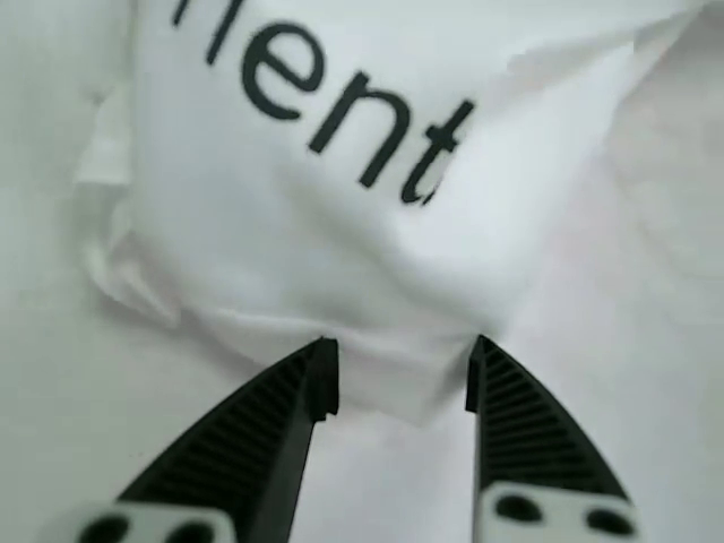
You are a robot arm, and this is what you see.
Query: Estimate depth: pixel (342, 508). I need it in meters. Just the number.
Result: 0.156
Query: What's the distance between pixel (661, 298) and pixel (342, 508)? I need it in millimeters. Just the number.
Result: 109
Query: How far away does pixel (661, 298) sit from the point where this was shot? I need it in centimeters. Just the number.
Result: 13.4
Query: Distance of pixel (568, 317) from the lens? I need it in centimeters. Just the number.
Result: 13.8
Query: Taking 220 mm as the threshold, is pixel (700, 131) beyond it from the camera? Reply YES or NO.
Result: NO
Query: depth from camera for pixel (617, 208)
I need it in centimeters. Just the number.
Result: 13.3
